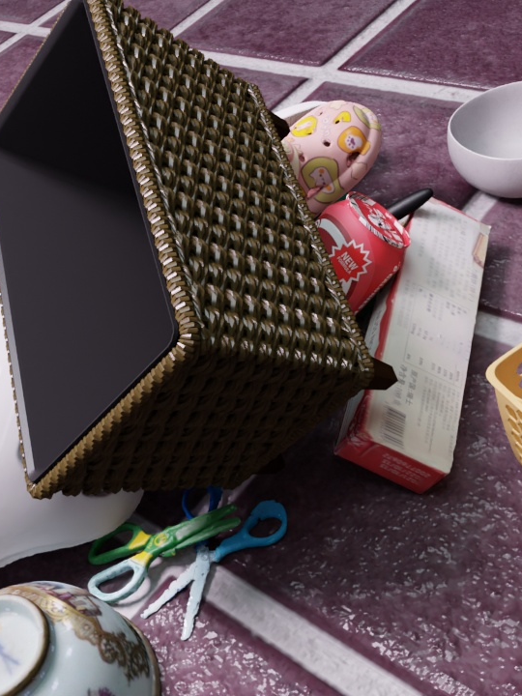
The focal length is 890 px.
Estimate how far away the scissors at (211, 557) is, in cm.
65.0
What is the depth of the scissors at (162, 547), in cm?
64.3
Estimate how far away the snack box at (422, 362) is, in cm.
70.5
